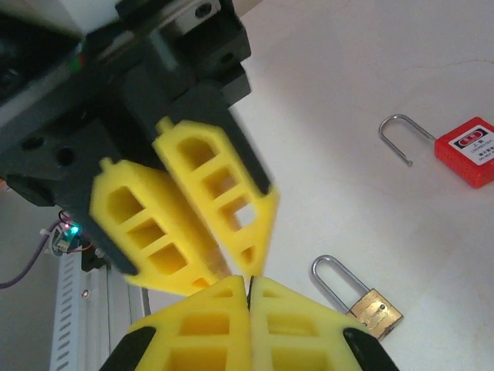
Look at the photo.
- If the brass padlock located at column 374, row 311 were stacked directly on top of the red padlock located at column 468, row 151, which way would the brass padlock located at column 374, row 311 have to shift sideways in the image: left or right?
= right
- Which half of the picture would contain the red padlock located at column 468, row 151, left or right, after a flip that keeps the top and bottom edges where they are?
= left
- Turned upside down by a half turn, would the image show the brass padlock located at column 374, row 311 in its left half?
= yes
